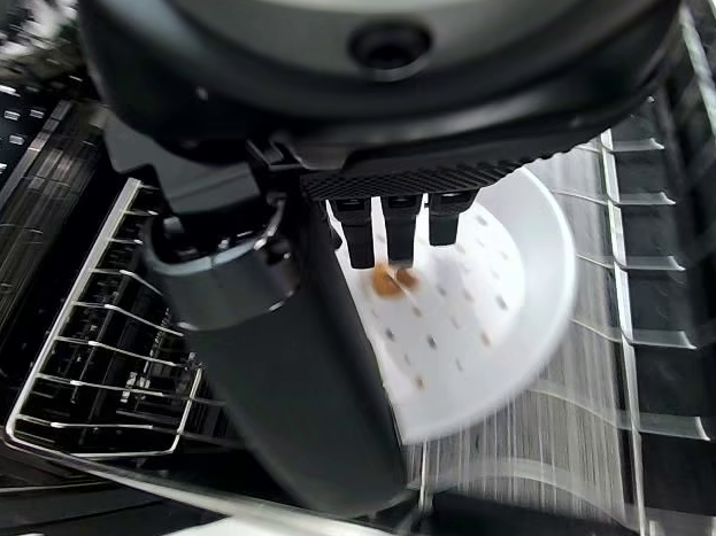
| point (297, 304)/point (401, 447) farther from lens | point (401, 447) |
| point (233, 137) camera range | 2 in |
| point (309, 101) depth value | 2 in |
